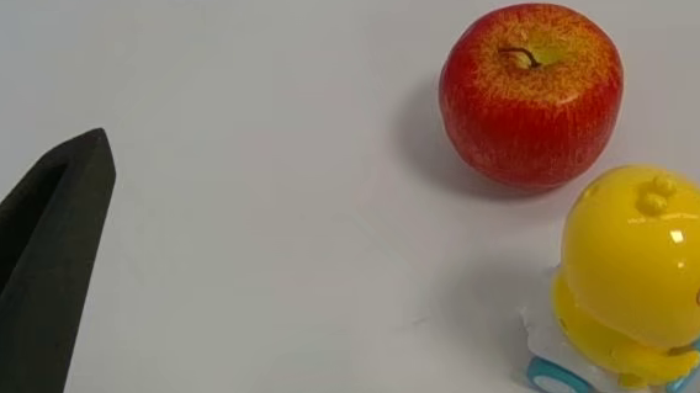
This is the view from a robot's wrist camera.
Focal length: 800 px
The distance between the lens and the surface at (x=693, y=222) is 9.0 inches.
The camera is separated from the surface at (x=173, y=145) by 17.6 inches.
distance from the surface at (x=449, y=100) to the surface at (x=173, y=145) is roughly 6.8 inches
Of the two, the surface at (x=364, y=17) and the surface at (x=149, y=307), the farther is the surface at (x=364, y=17).
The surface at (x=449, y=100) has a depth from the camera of 13.9 inches.
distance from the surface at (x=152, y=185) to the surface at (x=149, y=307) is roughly 2.9 inches
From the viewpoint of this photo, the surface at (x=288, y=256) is 15.3 inches away.
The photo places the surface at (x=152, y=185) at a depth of 17.1 inches.
